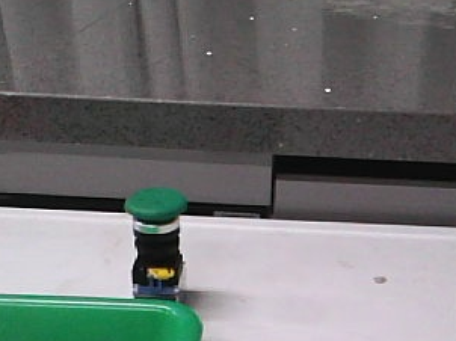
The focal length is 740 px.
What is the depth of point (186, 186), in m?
0.61
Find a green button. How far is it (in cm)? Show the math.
Pixel: (156, 205)
Edge pixels: (126, 205), (186, 205)
Apparent size = 186 − 126 = 60 px
Actual size ≈ 3.6 cm
Depth = focal length × actual size / apparent size = 740 × 3.6 / 60 = 44.4 cm
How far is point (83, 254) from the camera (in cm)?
55.1
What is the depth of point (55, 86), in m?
0.59
